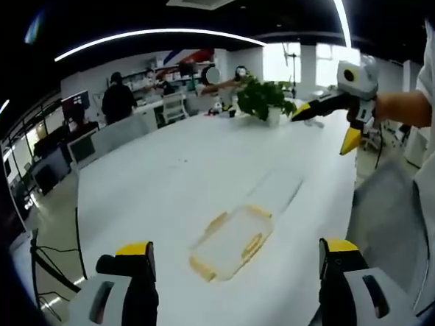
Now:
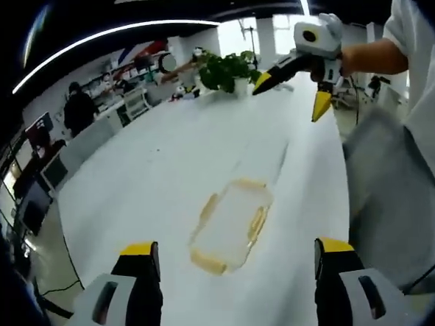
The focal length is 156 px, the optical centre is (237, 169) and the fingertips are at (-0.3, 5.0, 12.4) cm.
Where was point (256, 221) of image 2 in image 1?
[251, 245]
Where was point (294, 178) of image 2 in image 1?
[299, 215]
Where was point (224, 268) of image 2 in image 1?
[213, 276]
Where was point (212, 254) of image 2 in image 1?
[206, 262]
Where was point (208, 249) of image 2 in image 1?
[205, 258]
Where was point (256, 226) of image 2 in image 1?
[251, 249]
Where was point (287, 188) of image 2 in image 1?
[289, 223]
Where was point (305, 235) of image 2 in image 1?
[293, 266]
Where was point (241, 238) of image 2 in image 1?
[234, 256]
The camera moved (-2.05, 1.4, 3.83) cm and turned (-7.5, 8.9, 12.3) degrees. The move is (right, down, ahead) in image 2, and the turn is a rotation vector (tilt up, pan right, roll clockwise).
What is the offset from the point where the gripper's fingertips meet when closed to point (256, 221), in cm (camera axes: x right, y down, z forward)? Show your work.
Match in image 1: (251, 245)
Lens distortion: too large to triangulate
Estimated depth: about 24.5 cm
Right of the camera: about 3.1 cm
Down from the camera: about 8.4 cm
Offset = (right, down, depth) - fingertips = (3.1, 8.4, 24.5) - (-0.3, 5.0, 12.4) = (3.4, 3.4, 12.1) cm
Would closing now pinch that exact spot? no
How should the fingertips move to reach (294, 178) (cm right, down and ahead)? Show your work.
Match in image 1: (299, 215)
Lens distortion: too large to triangulate
Estimated depth: about 33.9 cm
Right of the camera: about 13.1 cm
Down from the camera: about 2.0 cm
Offset = (right, down, depth) - fingertips = (13.1, 2.0, 33.9) - (-0.3, 5.0, 12.4) = (13.4, -3.0, 21.5) cm
Would closing now pinch that exact spot? no
